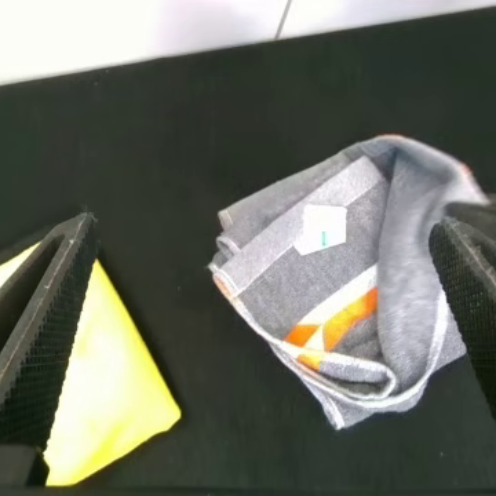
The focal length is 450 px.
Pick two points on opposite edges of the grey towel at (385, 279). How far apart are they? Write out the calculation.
Physical size: about 19.6 cm
Endpoints: (296, 173), (453, 360)
Apparent size = sqrt((453 - 296)^2 + (360 - 173)^2) = 244 px
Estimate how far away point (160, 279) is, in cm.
34.8
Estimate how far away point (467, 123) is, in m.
0.441
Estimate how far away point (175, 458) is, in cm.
31.0
